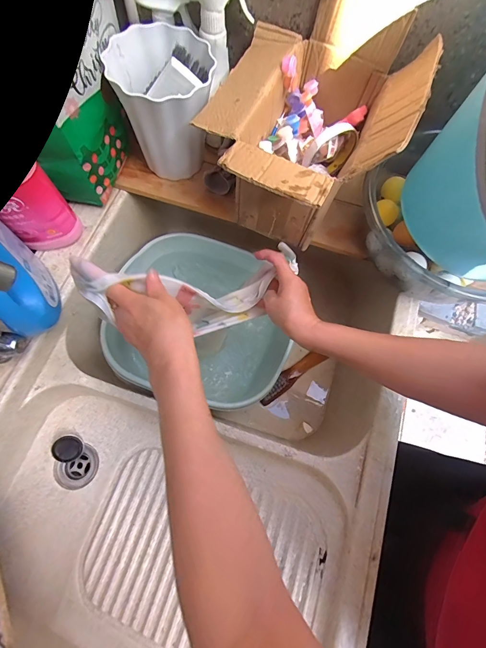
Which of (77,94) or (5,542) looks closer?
(77,94)

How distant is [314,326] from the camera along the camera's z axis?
1.298 feet

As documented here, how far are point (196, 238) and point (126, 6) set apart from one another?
348mm

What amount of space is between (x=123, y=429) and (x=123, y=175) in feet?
1.390

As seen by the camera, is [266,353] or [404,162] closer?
[404,162]

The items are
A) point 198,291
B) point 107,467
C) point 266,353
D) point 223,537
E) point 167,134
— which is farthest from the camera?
point 266,353

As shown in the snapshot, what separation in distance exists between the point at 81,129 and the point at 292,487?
56.5 centimetres

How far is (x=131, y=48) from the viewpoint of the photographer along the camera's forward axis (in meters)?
0.446

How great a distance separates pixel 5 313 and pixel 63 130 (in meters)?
0.240

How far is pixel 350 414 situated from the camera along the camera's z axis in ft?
2.079

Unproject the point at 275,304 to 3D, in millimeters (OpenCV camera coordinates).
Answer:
(41, -25, 411)

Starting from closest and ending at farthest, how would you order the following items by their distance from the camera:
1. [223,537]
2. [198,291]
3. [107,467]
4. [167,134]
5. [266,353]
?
[223,537] → [198,291] → [167,134] → [107,467] → [266,353]

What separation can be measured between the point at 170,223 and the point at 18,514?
1.994 feet

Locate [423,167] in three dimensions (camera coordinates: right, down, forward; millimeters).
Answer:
(239, -207, 429)

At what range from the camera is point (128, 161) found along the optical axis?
54.5 centimetres

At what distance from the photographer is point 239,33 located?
0.480m

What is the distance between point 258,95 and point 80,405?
52.6 centimetres

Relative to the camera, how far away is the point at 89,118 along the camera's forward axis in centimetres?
43.3

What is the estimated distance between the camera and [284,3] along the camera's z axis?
0.427m

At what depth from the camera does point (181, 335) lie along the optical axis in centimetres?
30.4

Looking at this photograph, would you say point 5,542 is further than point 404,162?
No

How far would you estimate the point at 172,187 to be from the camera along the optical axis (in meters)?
0.539

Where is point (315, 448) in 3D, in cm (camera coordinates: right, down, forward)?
(14.2, 24.4, 63.5)
